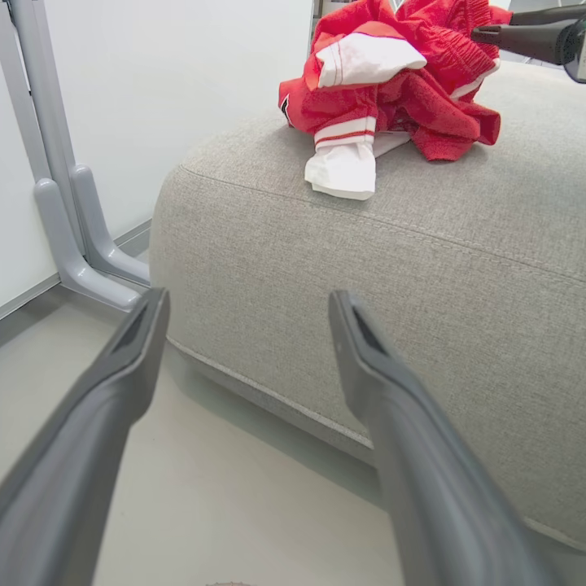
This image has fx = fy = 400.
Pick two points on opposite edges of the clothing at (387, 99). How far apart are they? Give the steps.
Real size ≈ 16.7 cm
Edges: (279, 99), (471, 99)
Apparent size = 471 − 279 = 192 px
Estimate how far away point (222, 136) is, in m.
0.44
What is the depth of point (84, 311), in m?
0.71
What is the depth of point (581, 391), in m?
0.26
